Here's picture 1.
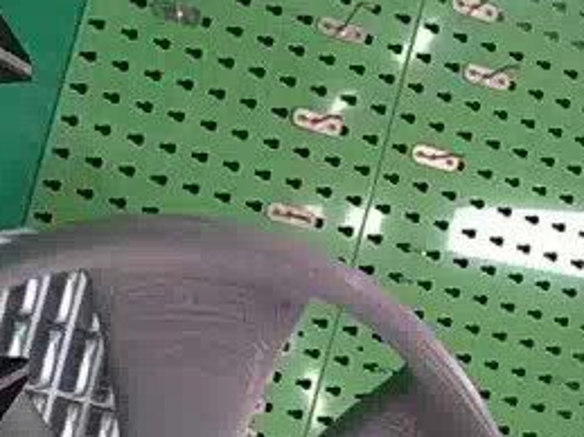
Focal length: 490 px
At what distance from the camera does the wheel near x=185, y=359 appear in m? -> Around 0.180 m.
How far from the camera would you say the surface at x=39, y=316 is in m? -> Roughly 0.539 m.
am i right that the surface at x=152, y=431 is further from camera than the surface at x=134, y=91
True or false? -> false
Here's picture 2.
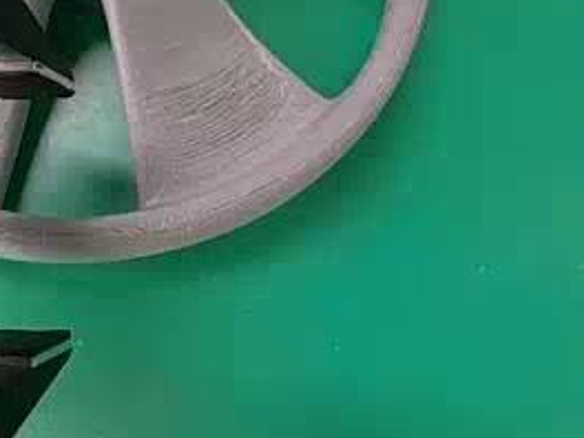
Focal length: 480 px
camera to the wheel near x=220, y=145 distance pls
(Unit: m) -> Maybe 0.201 m.
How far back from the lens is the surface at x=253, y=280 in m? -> Around 0.217 m.
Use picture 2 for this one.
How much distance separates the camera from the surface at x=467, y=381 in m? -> Its depth is about 0.237 m.
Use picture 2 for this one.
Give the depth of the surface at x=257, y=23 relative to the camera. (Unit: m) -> Its depth is about 0.228 m.
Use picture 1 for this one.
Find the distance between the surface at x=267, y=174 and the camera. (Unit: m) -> Approximately 0.761 m.
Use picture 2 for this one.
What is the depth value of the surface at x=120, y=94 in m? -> 0.213 m from the camera.
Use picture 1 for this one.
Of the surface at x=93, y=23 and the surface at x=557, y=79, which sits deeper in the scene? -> the surface at x=557, y=79
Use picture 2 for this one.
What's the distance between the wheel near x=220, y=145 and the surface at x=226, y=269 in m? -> Estimated: 0.055 m.
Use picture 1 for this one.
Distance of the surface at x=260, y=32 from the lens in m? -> That's 0.732 m.
